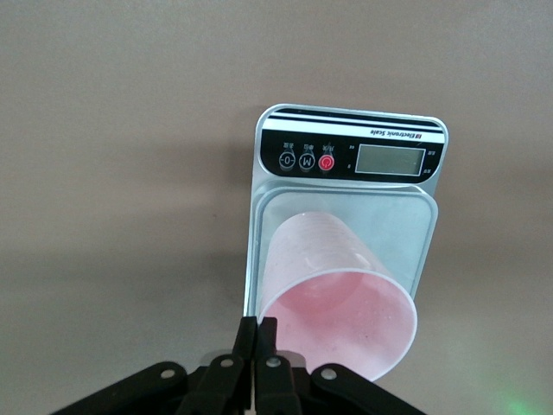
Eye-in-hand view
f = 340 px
* **sensor-to-translucent pale pink plastic cup near (x=338, y=298) distance (centimetres):** 21.6
* **the brushed-metal scale plate near (x=346, y=207) camera distance (centimetres):** 25.1
* **camera range to the point at (x=225, y=27) (centimetres):** 21.9
* **camera-to-point at (x=297, y=162) distance (centimetres):** 24.4
* **the point at (x=187, y=29) z-depth (centimetres):** 21.6
* **the point at (x=390, y=38) distance to camera (centimetres):** 23.8
* **more remote of the point at (x=42, y=132) and the point at (x=269, y=339):** point at (x=42, y=132)
